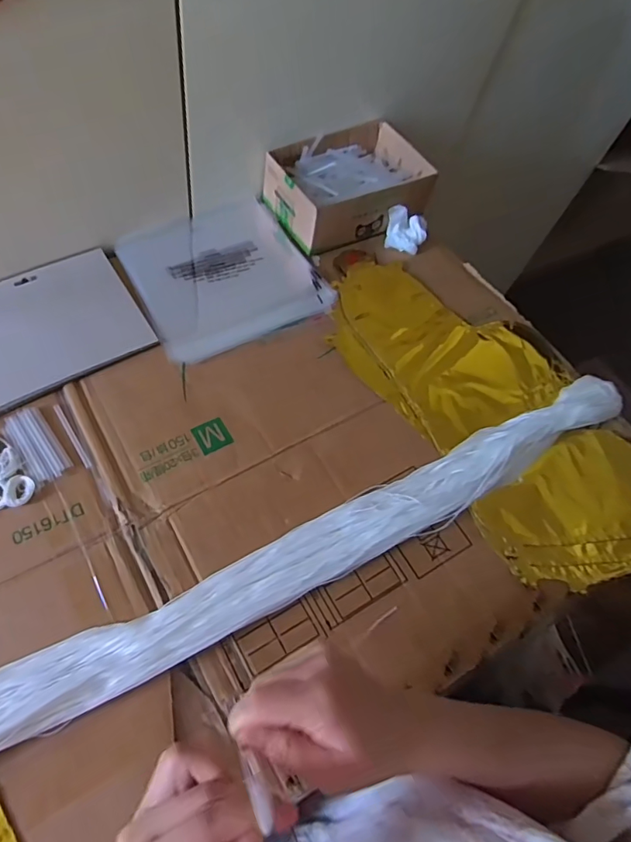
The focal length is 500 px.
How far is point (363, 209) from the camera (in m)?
0.614
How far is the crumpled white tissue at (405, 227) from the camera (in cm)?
63.5
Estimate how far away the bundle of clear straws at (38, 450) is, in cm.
48.1
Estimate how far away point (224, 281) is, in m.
0.600
